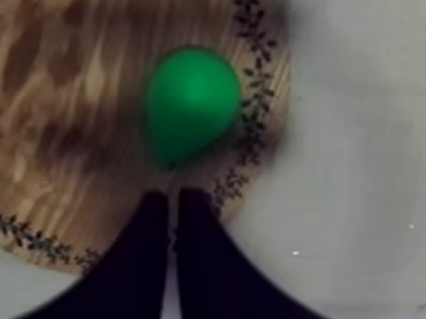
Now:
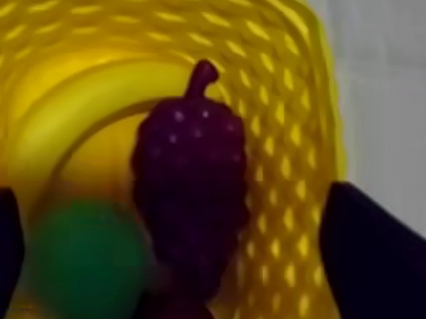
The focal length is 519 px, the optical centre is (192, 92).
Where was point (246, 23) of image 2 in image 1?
out of view
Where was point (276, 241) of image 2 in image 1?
out of view
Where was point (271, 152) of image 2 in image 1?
out of view
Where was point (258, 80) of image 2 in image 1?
out of view
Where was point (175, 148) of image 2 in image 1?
out of view
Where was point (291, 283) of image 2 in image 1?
out of view
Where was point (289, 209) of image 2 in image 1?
out of view
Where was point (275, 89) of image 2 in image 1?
out of view
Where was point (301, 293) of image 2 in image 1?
out of view
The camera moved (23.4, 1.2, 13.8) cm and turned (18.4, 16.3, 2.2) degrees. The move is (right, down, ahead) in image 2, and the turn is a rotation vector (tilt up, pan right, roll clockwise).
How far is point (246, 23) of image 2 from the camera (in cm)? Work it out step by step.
Same point in image 1: out of view, so can't triangulate
Depth ~ 27.2 cm
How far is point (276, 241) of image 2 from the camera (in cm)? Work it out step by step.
Same point in image 1: out of view, so can't triangulate
Depth ~ 26.0 cm
